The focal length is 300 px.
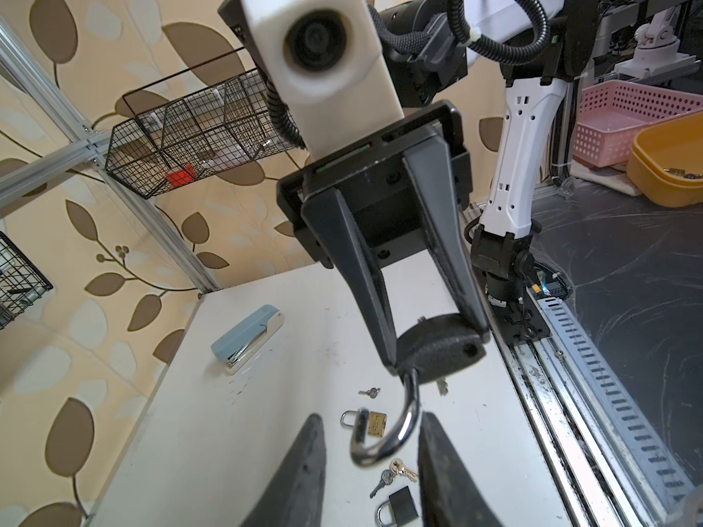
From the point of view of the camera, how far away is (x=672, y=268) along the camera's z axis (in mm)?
450

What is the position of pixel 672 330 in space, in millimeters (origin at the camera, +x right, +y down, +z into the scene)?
(463, 91, 388)

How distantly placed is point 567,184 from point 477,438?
1.987 feet

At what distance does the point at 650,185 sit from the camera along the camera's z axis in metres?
0.54

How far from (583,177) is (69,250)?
1.12 m

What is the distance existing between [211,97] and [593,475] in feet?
2.73

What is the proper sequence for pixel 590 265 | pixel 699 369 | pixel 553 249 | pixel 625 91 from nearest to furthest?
pixel 699 369
pixel 590 265
pixel 553 249
pixel 625 91

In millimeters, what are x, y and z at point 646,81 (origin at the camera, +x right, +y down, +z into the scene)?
(958, -553, 884)

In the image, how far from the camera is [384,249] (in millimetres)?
170

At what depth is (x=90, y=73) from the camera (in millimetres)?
622

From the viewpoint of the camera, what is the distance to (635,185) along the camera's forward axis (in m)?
0.59

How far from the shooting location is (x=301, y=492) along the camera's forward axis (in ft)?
0.22

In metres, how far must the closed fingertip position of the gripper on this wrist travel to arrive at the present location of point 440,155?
0.10

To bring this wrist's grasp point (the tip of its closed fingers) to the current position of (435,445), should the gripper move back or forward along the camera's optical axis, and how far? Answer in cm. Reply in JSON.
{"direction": "back", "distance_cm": 1.8}

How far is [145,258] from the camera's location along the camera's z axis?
770 millimetres

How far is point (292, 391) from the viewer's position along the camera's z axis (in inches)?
21.54

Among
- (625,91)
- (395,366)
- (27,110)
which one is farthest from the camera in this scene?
(625,91)

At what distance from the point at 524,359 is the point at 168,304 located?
0.82m

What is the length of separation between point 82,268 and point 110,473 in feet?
1.21

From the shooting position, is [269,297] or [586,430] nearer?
[586,430]

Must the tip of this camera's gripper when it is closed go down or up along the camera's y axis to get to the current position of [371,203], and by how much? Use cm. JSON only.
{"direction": "up", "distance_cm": 7.9}

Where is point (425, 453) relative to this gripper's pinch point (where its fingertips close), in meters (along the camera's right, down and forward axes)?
(0.014, -0.002, -0.015)

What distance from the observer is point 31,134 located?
1.993 feet

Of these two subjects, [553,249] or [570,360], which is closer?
[570,360]

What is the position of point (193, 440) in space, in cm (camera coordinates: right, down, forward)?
(-27.9, 29.6, 54.8)

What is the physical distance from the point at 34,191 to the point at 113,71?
259mm
